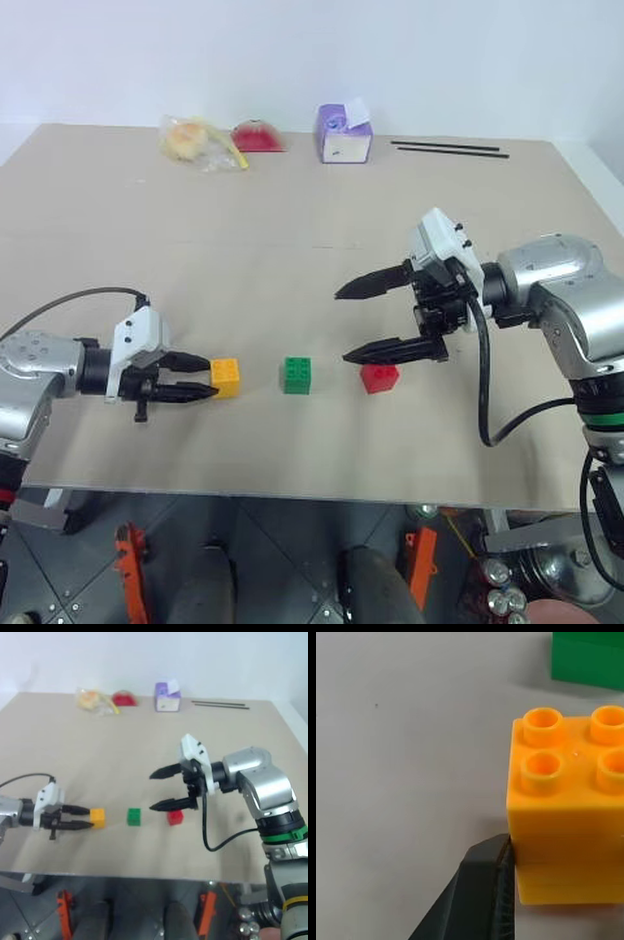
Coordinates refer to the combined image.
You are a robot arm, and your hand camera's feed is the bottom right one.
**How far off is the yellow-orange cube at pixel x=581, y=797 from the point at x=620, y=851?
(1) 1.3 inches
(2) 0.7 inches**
2

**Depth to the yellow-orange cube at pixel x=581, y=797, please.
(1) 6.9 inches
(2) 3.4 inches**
2

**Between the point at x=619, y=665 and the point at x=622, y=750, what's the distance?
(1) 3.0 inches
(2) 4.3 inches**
1

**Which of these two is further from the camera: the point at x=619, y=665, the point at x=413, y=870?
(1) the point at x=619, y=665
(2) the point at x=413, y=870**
1

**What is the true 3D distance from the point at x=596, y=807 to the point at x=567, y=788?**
0.3 inches

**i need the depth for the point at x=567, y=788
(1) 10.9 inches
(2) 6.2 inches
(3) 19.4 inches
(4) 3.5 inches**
4

